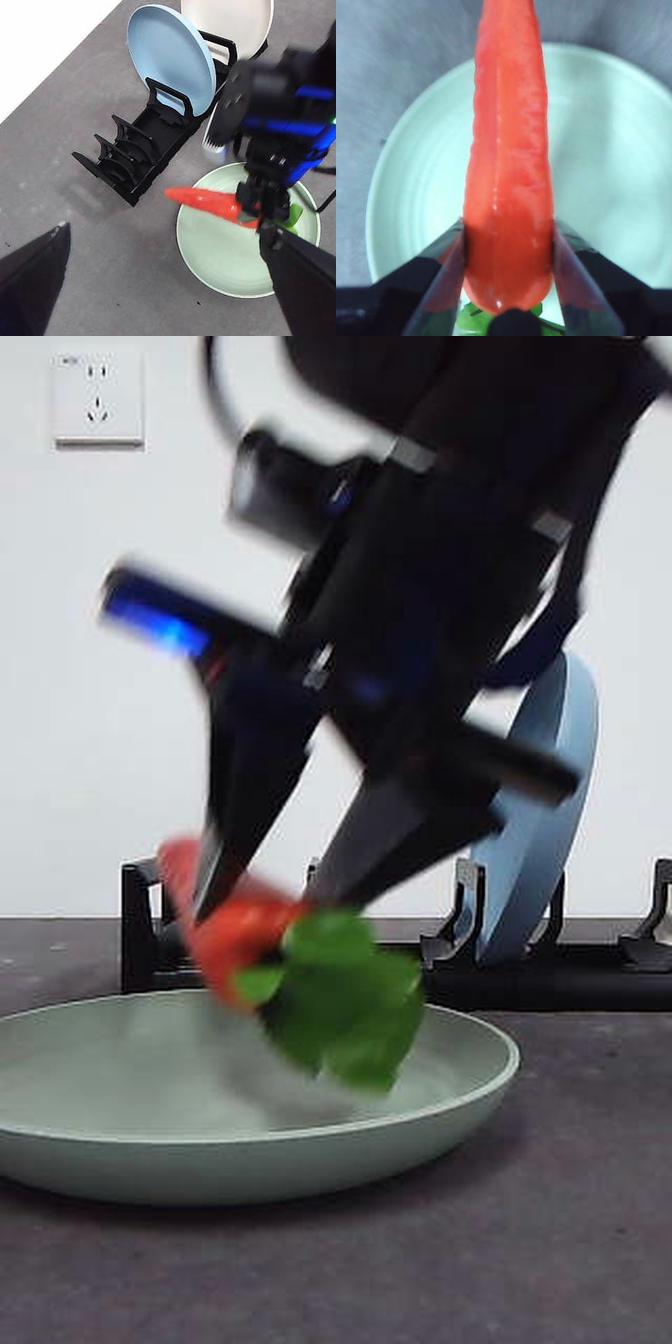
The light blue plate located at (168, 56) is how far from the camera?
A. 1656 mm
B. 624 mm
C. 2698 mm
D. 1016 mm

B

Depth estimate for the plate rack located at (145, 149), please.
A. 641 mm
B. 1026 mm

A

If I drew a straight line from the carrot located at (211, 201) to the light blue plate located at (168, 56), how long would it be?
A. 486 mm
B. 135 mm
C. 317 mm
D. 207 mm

C

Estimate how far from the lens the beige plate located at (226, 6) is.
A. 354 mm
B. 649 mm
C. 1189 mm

B

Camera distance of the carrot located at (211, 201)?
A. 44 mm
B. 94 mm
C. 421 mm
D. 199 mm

C

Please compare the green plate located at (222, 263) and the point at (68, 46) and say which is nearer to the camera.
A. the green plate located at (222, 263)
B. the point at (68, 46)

A

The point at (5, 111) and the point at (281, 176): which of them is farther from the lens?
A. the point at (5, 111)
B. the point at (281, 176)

A

